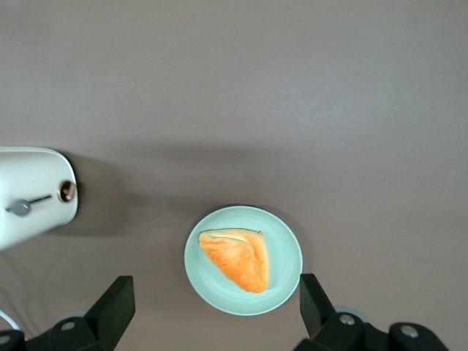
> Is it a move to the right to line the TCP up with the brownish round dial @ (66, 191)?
no
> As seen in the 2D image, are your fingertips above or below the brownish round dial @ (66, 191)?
below
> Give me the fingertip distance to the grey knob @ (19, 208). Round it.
roughly 0.35 m
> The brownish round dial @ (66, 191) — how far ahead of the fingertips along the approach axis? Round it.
roughly 0.31 m
